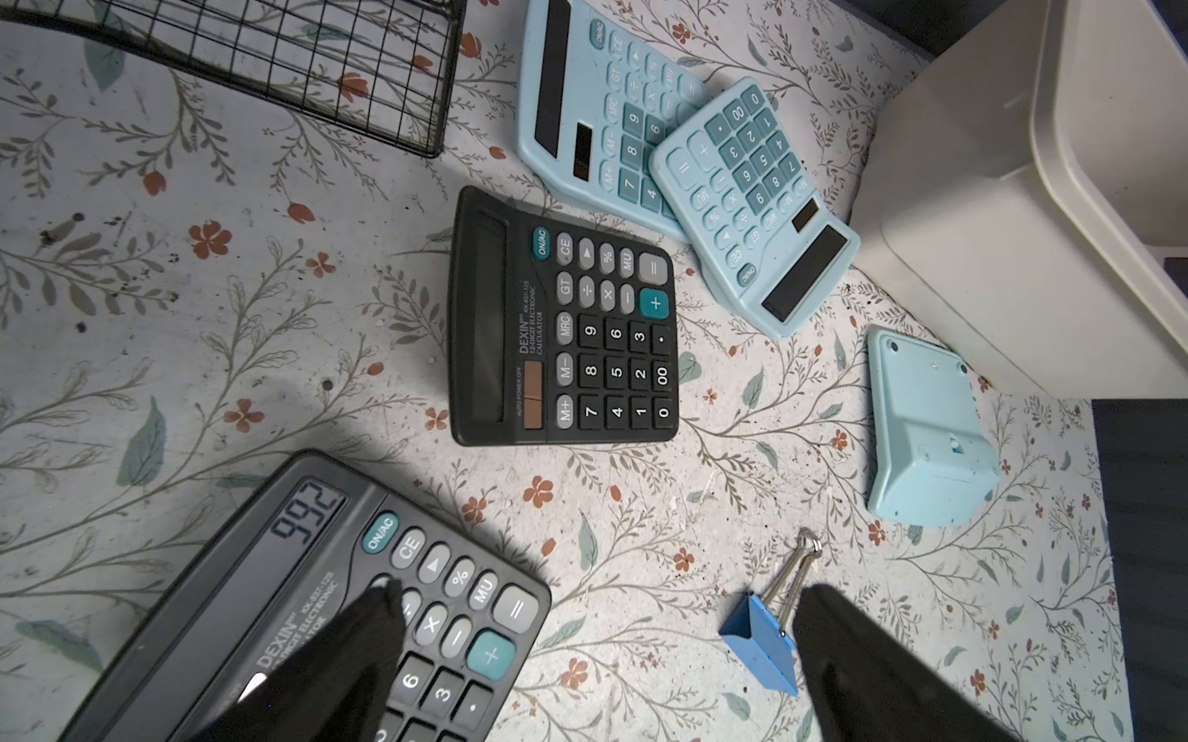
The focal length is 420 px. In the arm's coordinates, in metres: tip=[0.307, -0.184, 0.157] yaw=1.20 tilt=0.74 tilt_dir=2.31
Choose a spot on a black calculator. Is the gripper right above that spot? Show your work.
Black calculator: at (563, 300)
Where the gripper would land: (493, 517)
Offset right in the image ≈ 0.030 m
Offset up in the image ≈ 0.110 m
Image right, in the arm's axes = (cos(yaw), sin(yaw)) = (cos(1.20), sin(1.20)) = (0.362, 0.932)
Image up, in the arm's axes = (-sin(yaw), cos(yaw)) = (-0.932, 0.362)
Move = offset right * image right + offset up * image up = 0.030 * (0.362, 0.932) + 0.110 * (-0.932, 0.362) = (-0.092, 0.068) m
Goal = tip + move = (0.307, -0.184) + (-0.092, 0.068) = (0.215, -0.116) m
Length of the move = sqrt((-0.092)^2 + 0.068^2) = 0.114 m
Lined up (within 0.02 m)? 0.114 >= 0.02, so no
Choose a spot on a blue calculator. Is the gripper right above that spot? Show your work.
Blue calculator: at (773, 245)
Where the gripper would land: (493, 517)
Offset right in the image ≈ 0.181 m
Offset up in the image ≈ 0.164 m
Image right, in the arm's axes = (cos(yaw), sin(yaw)) = (cos(1.20), sin(1.20)) = (0.362, 0.932)
Image up, in the arm's axes = (-sin(yaw), cos(yaw)) = (-0.932, 0.362)
Move = offset right * image right + offset up * image up = 0.181 * (0.362, 0.932) + 0.164 * (-0.932, 0.362) = (-0.087, 0.228) m
Goal = tip + move = (0.307, -0.184) + (-0.087, 0.228) = (0.220, 0.044) m
Length of the move = sqrt((-0.087)^2 + 0.228^2) = 0.244 m
Lined up (within 0.02 m)? 0.244 >= 0.02, so no
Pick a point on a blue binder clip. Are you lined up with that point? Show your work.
Blue binder clip: at (752, 632)
Where the gripper would land: (493, 517)
Offset right in the image ≈ 0.154 m
Offset up in the image ≈ -0.069 m
Image right, in the arm's axes = (cos(yaw), sin(yaw)) = (cos(1.20), sin(1.20)) = (0.362, 0.932)
Image up, in the arm's axes = (-sin(yaw), cos(yaw)) = (-0.932, 0.362)
Move = offset right * image right + offset up * image up = 0.154 * (0.362, 0.932) + (-0.069) * (-0.932, 0.362) = (0.120, 0.119) m
Goal = tip + move = (0.307, -0.184) + (0.120, 0.119) = (0.427, -0.065) m
Length of the move = sqrt(0.120^2 + 0.119^2) = 0.169 m
Lined up (within 0.02 m)? 0.169 >= 0.02, so no
